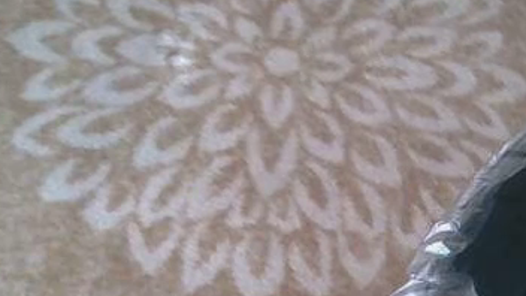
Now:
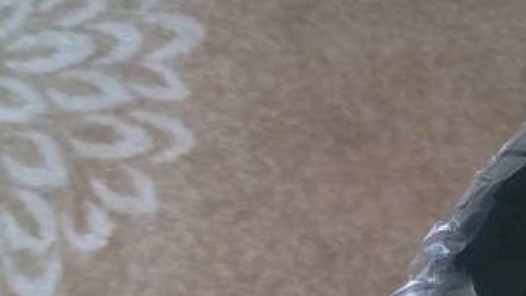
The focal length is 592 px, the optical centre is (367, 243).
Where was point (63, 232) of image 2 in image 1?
[391, 226]
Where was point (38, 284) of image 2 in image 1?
[363, 266]
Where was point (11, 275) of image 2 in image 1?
[343, 252]
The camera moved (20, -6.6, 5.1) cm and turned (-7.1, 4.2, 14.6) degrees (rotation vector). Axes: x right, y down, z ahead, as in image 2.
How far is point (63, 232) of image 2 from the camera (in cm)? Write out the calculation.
In image 1: (391, 226)
Lens distortion: small
With the camera's turn undone = (391, 226) rotated by (7.1, -4.2, -14.6) degrees = (334, 153)
Disparity in x = 334 - 63 = 271 px
Pixels from centre = 334 - 367 = -33 px
Depth = (focal length × move right - pixels from centre × move ahead) / disparity = (592 × 20 - (-33) × 5.1) / 271 = (11840 - (-168.3)) / 271 = 12008.3 / 271 = 44.3 cm
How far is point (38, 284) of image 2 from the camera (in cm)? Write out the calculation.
In image 1: (363, 266)
Lens distortion: small
With the camera's turn undone = (363, 266) rotated by (7.1, -4.2, -14.6) degrees = (316, 199)
Disparity in x = 316 - 38 = 278 px
Pixels from centre = 316 - 367 = -51 px
Depth = (focal length × move right - pixels from centre × move ahead) / disparity = (592 × 20 - (-51) × 5.1) / 278 = (11840 - (-260.1)) / 278 = 12100.1 / 278 = 43.5 cm
